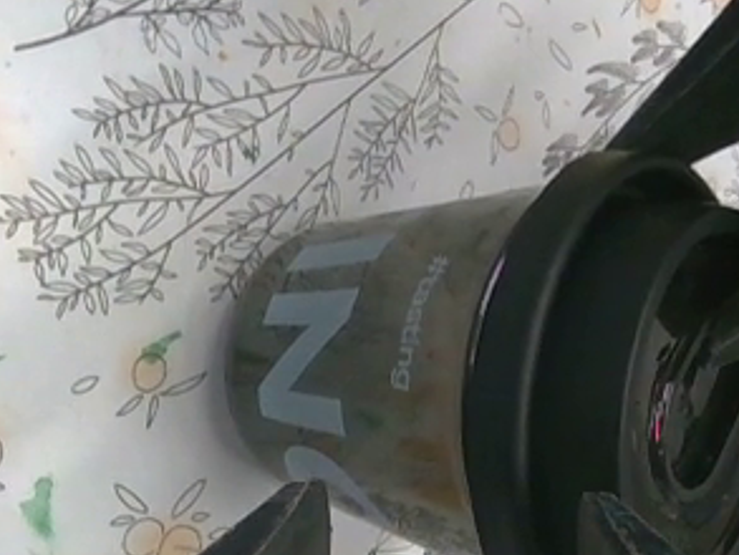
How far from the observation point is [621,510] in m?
0.124

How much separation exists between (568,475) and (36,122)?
12.5 centimetres

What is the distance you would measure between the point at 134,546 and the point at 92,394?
0.035 metres

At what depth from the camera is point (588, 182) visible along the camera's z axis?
0.161 m

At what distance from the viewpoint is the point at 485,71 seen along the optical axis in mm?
288

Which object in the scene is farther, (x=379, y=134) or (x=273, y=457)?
(x=379, y=134)

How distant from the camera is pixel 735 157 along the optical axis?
386 millimetres

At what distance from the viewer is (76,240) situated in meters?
0.209

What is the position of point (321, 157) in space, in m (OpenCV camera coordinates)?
(-0.011, -0.029, 0.250)

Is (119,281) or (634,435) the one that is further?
(119,281)

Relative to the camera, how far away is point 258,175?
23.8cm

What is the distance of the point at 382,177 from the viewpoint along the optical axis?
0.864 feet

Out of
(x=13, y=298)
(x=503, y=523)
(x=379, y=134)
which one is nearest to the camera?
(x=503, y=523)

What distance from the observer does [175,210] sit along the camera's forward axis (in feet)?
0.733

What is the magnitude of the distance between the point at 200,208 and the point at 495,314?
97 mm

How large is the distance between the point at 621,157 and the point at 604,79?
16.9 cm

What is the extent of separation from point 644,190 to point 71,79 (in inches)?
4.55

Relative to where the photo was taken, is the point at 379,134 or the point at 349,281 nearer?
the point at 349,281

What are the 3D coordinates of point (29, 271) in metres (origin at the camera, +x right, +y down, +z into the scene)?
(-0.067, -0.001, 0.202)

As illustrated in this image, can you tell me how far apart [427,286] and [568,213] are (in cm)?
2.8

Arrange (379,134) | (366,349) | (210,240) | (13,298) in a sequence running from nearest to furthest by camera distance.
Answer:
(366,349)
(13,298)
(210,240)
(379,134)

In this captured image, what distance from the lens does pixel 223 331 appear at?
23.2cm

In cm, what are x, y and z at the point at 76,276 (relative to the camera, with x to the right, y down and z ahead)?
(-5.9, 0.0, 20.9)
